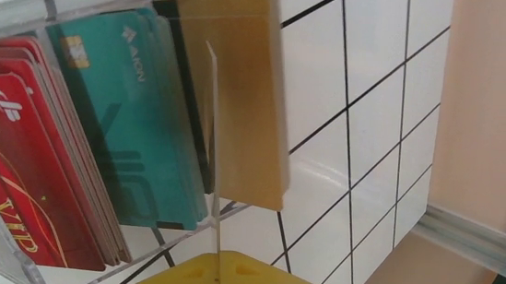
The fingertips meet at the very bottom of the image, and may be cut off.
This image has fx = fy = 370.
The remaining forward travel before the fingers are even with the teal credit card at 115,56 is 0.048 meters.
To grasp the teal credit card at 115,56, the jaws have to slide left.
